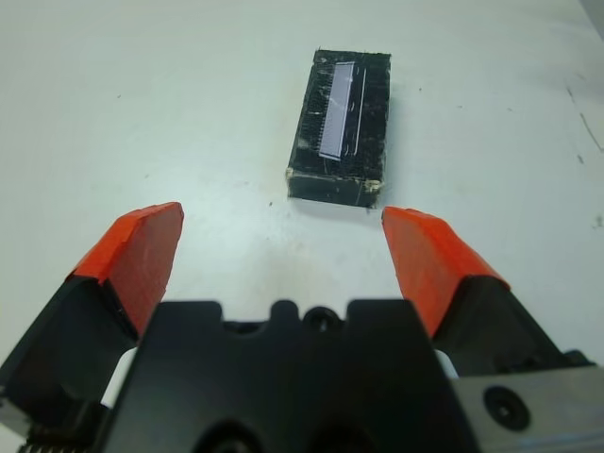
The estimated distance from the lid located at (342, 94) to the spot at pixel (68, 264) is 203 mm.
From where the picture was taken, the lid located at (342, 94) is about 198 mm away.
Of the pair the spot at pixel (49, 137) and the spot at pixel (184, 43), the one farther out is the spot at pixel (184, 43).
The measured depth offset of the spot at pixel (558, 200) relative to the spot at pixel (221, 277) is 28 mm.
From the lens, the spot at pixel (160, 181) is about 188 mm away.
